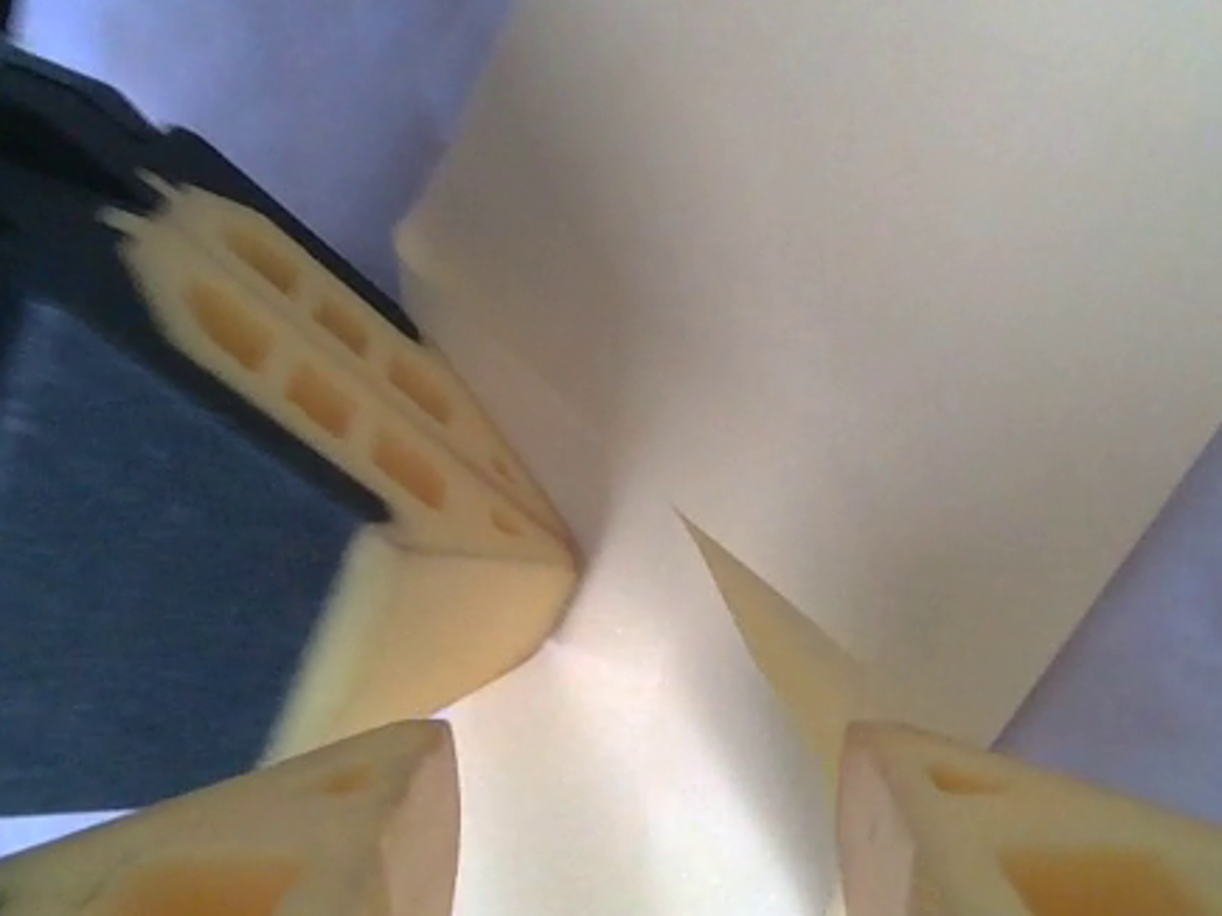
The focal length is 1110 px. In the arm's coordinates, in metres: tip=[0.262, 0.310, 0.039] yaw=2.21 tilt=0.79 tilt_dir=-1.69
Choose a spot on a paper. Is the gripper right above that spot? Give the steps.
Paper: pixel (984, 37)
Where the gripper would land: (815, 705)
Error right in the image ≈ 0.020 m
Error up in the image ≈ 0.067 m
Image right, in the arm's axes = (cos(yaw), sin(yaw)) = (cos(2.21), sin(2.21)) = (-0.597, 0.803)
Image up, in the arm's axes = (-sin(yaw), cos(yaw)) = (-0.803, -0.597)
Move = error right × image right + error up × image up = 0.020 × (-0.597, 0.803) + 0.067 × (-0.803, -0.597) = (-0.066, -0.024) m
Goal = tip + move = (0.262, 0.310) + (-0.066, -0.024) = (0.196, 0.286) m
Length of the move = √((-0.066)² + (-0.024)²) = 0.070 m
Lined up (within 0.02 m)? 0.070 ≥ 0.02, so no
